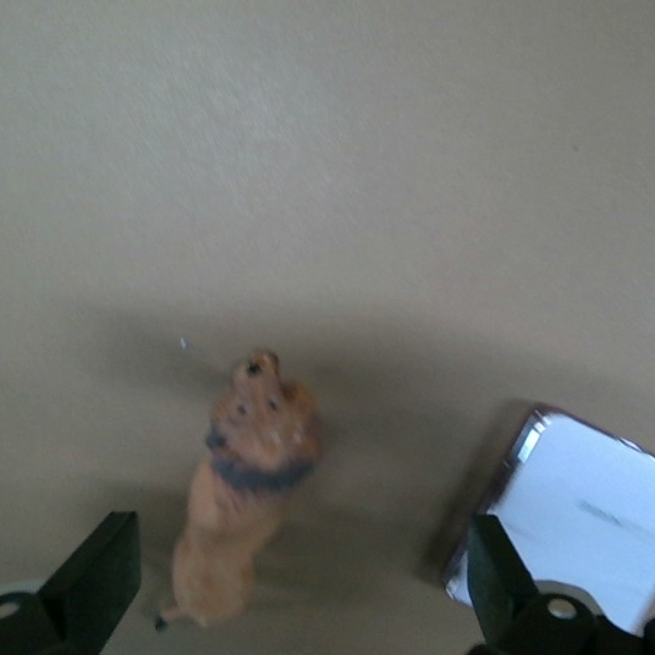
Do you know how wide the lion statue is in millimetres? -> Approx. 34 mm
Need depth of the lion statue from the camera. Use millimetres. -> Approx. 180 mm
